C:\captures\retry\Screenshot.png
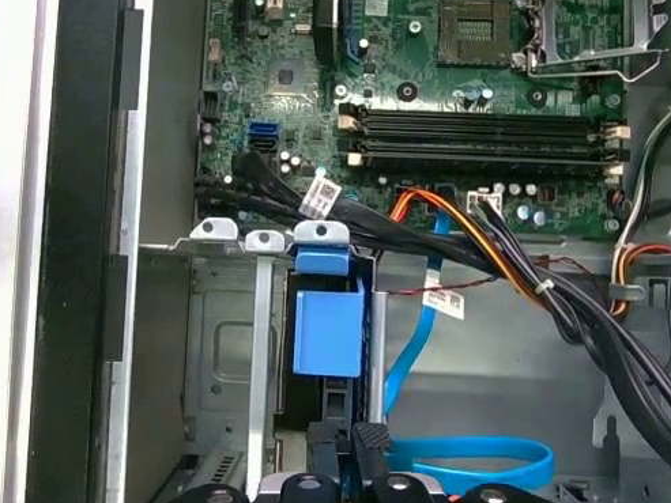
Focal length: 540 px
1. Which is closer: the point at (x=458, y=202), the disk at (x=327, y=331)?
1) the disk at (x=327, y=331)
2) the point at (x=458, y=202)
1)
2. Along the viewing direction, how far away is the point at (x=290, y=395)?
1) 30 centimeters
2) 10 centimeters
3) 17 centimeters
3)
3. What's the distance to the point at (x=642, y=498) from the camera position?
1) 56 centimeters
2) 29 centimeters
2)
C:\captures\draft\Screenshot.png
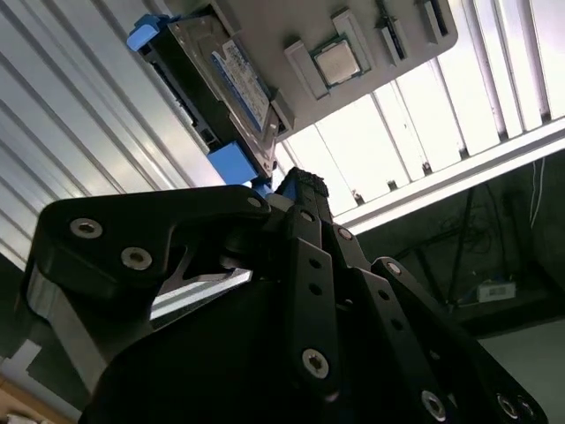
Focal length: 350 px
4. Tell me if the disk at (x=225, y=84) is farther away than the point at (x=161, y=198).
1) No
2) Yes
2)
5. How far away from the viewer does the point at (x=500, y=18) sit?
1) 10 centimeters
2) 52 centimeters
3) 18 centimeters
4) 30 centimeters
4)
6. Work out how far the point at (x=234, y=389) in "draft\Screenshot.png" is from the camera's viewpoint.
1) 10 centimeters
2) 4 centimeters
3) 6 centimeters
3)
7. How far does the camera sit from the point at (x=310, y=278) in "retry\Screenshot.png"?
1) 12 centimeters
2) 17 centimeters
2)
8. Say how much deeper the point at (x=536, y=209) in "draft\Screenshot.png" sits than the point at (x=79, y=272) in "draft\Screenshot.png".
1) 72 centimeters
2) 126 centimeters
2)
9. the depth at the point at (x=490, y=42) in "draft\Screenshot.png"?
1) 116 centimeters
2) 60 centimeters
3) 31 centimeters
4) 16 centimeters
3)
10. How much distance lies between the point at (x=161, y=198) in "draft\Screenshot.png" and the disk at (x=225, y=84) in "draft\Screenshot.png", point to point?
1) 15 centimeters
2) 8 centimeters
1)
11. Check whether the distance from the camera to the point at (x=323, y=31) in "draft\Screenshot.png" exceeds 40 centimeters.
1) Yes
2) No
2)
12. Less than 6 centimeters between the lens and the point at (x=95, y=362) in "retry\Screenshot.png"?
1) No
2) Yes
1)
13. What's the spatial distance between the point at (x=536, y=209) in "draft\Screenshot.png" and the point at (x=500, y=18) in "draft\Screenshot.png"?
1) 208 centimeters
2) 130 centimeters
2)
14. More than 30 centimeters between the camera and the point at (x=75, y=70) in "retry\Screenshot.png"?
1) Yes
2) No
2)
